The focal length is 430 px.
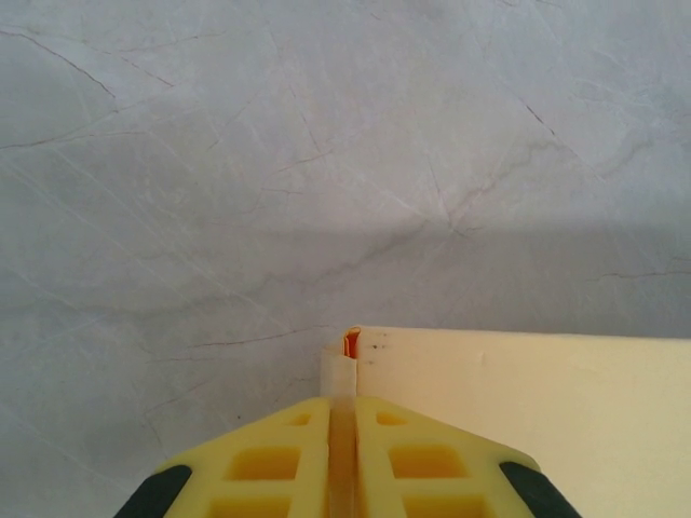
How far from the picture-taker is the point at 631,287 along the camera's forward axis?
18.1 cm

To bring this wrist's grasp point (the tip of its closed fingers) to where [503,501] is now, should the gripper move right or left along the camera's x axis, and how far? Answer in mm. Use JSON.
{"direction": "right", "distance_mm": 21}

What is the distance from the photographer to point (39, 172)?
0.380 ft

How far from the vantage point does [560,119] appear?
0.18 m

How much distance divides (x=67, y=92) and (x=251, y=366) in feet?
0.31

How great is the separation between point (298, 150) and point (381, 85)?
0.142 ft

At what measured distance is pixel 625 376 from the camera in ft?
0.35

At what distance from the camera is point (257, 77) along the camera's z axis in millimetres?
141

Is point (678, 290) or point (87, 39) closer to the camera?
point (87, 39)

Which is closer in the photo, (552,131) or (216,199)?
(216,199)

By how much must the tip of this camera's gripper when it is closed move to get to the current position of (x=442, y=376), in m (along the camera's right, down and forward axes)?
(0.023, -0.008, 0.005)

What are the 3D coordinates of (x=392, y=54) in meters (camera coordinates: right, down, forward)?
(0.020, -0.078, 0.160)

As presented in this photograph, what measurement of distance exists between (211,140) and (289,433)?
9.5 centimetres

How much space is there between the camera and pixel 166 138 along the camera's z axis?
0.421 feet

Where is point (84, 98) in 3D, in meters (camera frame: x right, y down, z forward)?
(-0.074, -0.047, 0.123)

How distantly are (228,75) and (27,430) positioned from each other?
0.12m

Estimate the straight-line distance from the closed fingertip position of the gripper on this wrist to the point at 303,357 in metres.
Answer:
0.04

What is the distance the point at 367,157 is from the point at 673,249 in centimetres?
15.3

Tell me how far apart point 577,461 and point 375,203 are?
9.4 cm

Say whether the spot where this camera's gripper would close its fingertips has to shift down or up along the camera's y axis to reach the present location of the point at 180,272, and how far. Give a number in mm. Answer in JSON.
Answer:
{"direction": "up", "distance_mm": 32}

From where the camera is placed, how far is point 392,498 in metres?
0.06

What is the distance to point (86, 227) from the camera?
11.7 cm

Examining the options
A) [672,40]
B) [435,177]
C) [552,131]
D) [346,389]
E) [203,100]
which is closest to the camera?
[346,389]

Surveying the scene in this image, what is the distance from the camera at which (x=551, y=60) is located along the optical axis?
0.19 m

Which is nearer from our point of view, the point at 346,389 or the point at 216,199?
the point at 346,389

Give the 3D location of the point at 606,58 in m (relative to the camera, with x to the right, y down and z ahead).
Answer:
(0.127, -0.096, 0.200)

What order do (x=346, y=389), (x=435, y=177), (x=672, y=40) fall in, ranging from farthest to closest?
(x=672, y=40), (x=435, y=177), (x=346, y=389)
